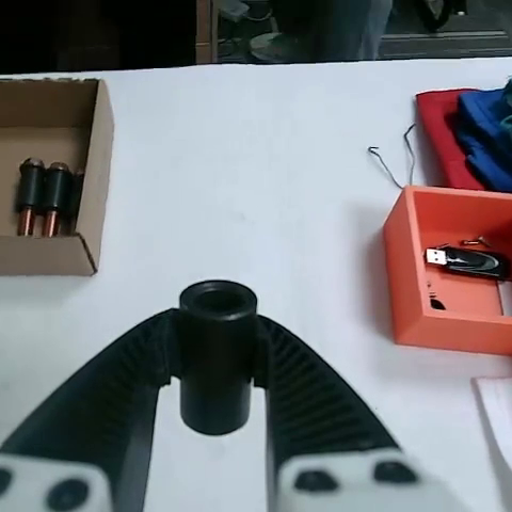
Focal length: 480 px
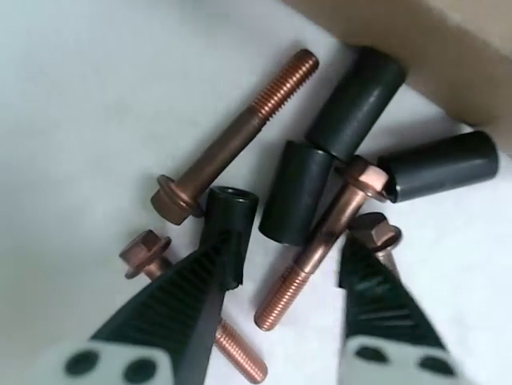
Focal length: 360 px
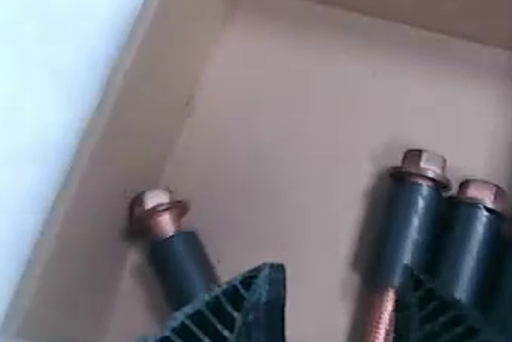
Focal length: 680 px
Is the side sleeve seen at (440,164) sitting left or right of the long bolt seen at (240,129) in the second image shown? Right.
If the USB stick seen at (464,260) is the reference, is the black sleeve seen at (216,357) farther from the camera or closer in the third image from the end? Closer.
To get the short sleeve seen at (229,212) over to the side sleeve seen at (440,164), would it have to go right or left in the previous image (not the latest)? Right.
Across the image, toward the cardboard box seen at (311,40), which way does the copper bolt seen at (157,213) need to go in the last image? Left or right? Right.
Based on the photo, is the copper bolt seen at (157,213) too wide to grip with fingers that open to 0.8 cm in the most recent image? Yes.
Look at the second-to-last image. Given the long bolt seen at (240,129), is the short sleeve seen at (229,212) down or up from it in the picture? Down.
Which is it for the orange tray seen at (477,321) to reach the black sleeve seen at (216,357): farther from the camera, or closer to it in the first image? Closer.
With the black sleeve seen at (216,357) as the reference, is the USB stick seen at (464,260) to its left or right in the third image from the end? Right.
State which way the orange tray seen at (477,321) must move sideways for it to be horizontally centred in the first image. Left.
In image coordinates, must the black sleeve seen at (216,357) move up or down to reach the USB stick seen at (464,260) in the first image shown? Up.
